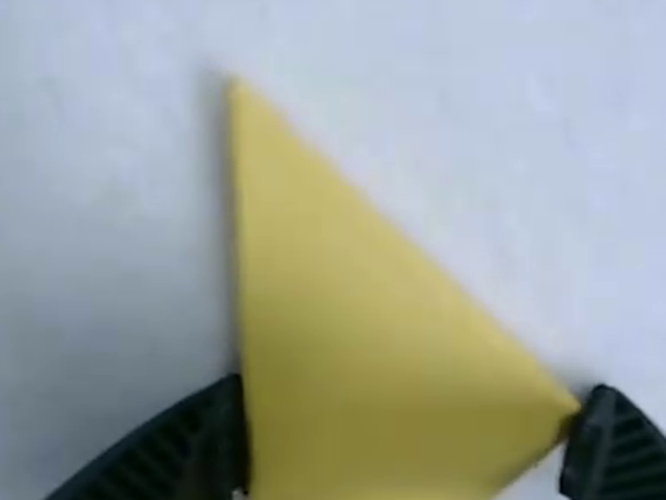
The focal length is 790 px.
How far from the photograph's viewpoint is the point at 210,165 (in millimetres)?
120

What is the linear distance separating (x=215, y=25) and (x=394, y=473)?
78 millimetres

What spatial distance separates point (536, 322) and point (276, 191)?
0.161 ft

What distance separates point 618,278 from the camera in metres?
0.133

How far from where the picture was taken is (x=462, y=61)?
11.9 centimetres

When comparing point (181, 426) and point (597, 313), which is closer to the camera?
point (181, 426)

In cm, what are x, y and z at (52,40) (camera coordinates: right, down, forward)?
(-4.0, -3.0, 11.1)

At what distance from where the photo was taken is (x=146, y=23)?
112mm

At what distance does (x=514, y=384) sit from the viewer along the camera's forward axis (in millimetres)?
131

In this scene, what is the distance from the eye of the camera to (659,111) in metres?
0.124

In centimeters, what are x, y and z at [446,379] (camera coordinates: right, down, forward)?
(1.8, 2.1, 12.9)

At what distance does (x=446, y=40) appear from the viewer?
4.63 inches

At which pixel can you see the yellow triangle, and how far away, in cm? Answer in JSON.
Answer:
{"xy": [354, 351], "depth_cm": 12.7}

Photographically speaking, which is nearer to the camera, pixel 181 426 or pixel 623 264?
pixel 181 426

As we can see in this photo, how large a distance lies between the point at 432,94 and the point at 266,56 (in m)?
0.025

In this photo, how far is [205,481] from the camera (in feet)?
0.365
